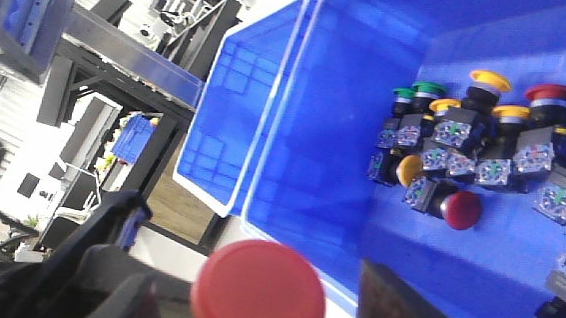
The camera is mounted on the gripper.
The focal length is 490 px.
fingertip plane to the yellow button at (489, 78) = 35.1 centimeters
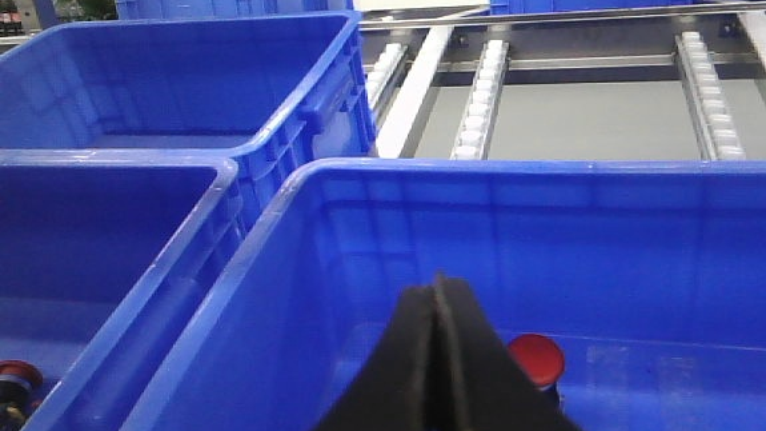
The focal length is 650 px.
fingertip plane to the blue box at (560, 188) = 30.3 centimeters
